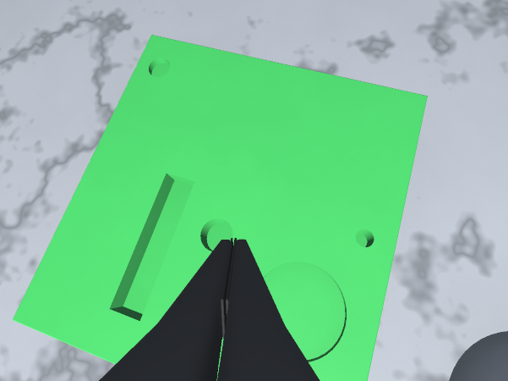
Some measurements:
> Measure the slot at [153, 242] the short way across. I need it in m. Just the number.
0.018
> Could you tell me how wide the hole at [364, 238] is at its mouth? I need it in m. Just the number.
0.009
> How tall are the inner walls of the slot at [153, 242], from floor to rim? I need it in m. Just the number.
0.014
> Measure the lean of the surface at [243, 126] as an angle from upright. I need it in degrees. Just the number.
90
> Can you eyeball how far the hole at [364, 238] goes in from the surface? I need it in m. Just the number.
0.014
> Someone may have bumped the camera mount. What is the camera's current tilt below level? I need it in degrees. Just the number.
74
